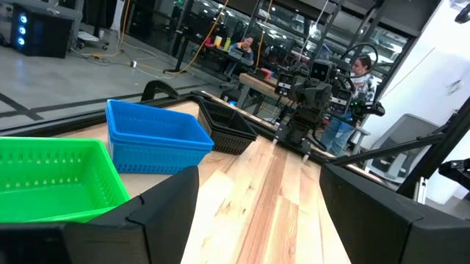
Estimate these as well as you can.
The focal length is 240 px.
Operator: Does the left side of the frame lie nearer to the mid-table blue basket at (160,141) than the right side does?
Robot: yes
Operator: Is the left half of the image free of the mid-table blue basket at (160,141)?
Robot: no
